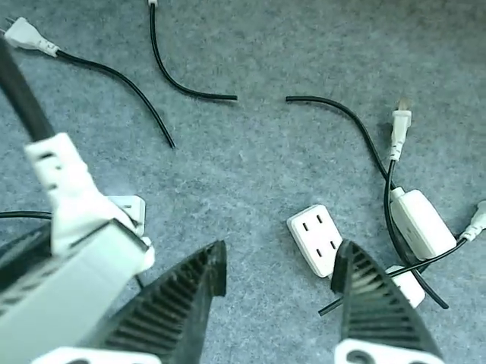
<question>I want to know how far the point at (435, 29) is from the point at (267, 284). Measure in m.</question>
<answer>0.269</answer>
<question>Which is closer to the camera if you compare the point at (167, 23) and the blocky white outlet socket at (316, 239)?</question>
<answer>blocky white outlet socket at (316, 239)</answer>
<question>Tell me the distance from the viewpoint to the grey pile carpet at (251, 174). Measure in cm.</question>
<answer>28.4</answer>
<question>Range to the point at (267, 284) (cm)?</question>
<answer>27.1</answer>
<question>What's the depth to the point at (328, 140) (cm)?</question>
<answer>29.2</answer>
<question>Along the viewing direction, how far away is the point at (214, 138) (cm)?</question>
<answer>28.8</answer>
